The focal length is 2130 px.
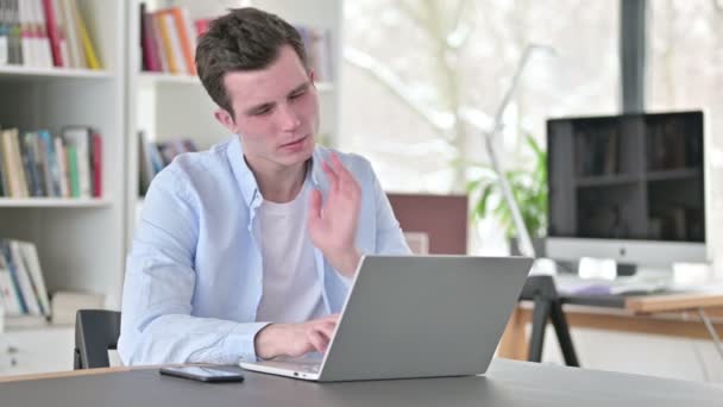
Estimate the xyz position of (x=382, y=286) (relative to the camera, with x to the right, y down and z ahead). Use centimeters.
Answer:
(3, 11, 273)

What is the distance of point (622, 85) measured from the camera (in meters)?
8.32

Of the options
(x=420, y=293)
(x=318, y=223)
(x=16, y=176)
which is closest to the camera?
(x=420, y=293)

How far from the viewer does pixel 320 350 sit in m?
2.91

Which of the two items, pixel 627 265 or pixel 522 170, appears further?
pixel 522 170

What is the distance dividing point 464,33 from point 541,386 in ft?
20.7

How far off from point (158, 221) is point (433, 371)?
647 millimetres

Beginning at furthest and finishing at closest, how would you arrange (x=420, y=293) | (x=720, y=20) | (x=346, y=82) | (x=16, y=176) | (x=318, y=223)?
(x=346, y=82) > (x=720, y=20) > (x=16, y=176) > (x=318, y=223) > (x=420, y=293)

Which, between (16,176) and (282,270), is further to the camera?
(16,176)

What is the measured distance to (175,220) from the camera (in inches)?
135

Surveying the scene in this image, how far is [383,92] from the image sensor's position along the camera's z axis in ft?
30.2

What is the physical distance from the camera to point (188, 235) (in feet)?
11.4

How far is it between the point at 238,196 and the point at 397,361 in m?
0.78

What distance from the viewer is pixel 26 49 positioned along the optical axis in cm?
616

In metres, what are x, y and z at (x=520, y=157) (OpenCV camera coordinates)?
(0.67, -0.19, 8.93)

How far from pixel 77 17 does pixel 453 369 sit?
3588mm

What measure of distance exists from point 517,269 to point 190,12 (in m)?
4.25

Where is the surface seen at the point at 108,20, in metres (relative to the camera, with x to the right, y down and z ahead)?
(-0.75, -0.54, 6.34)

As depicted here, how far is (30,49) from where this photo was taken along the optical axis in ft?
20.3

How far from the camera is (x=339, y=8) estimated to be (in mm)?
7148

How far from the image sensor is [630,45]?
828 cm

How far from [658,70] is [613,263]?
1.48 m

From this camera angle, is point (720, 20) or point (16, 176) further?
point (720, 20)
